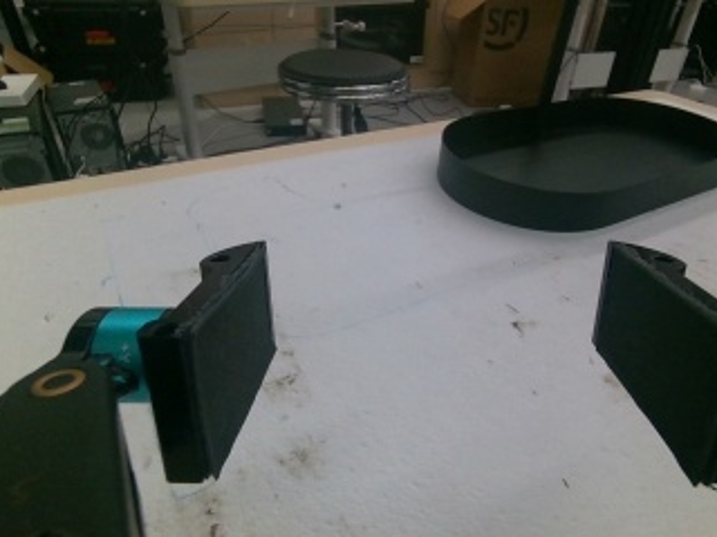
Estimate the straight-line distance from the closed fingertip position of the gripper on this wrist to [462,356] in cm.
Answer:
12.4

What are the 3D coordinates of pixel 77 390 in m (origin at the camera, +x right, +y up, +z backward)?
(-0.035, -0.015, -0.063)

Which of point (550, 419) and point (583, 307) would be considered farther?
point (583, 307)

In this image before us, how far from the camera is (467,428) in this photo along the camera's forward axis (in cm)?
19.5

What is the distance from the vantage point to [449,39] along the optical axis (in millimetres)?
2730

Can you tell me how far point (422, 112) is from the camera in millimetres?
2505

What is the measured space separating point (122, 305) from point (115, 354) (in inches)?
7.63

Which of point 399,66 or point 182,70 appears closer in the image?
point 399,66

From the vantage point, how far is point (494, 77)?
2539mm

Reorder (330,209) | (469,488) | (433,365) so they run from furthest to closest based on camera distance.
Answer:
(330,209)
(433,365)
(469,488)

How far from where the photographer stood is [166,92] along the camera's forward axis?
94.43 inches

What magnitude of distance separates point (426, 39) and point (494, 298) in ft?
9.22

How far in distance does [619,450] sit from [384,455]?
0.307 ft

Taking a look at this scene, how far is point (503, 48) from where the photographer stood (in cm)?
244.8

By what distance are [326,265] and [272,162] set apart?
0.502 feet

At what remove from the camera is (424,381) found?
0.703ft

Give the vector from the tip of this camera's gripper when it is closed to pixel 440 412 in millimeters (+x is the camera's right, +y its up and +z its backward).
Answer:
(17, -53, -88)

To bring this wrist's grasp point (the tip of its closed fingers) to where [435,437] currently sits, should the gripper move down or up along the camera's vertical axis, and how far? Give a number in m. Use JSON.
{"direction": "down", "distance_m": 0.060}

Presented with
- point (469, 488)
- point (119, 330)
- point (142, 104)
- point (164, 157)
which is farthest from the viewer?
point (142, 104)

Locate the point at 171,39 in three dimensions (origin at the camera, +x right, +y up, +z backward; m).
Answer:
(-0.592, 0.731, -1.584)

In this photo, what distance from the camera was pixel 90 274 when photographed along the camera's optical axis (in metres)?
0.28

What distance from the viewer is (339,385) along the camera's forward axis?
0.698 feet

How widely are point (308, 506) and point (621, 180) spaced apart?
36.4cm

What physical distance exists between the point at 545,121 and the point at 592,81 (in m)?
2.02

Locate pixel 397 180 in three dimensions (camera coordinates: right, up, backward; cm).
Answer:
(3.1, 6.9, -38.0)

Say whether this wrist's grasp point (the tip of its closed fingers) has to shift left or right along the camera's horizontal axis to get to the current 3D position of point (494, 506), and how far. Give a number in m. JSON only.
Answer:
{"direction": "right", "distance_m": 0.030}

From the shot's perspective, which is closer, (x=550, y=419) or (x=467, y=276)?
(x=550, y=419)
